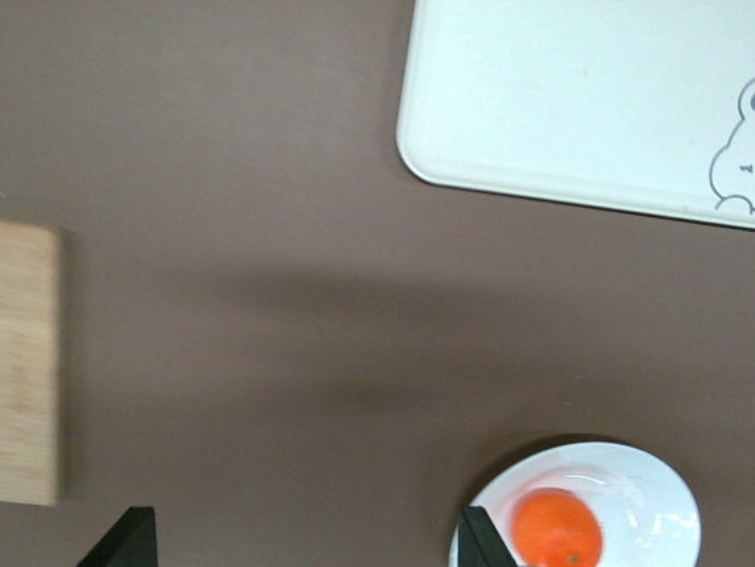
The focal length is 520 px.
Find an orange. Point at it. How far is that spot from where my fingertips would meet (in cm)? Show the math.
Where the fingertips would meet: pixel (308, 517), depth ≈ 16.4 cm
Orange: pixel (555, 529), depth ≈ 43.5 cm
Ahead = object depth - fingertip depth = 43.5 - 16.4 = 27.1 cm
Right of the fingertips ≈ 19.4 cm
Down from the fingertips ≈ 11.3 cm
Total distance = √(ahead² + right² + down²) = √(27.1² + 19.4² + 11.3²) = 35.2 cm
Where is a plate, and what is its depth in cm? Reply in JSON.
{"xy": [641, 502], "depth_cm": 45.9}
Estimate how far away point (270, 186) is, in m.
0.392
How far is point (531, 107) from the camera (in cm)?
38.3
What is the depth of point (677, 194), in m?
0.405
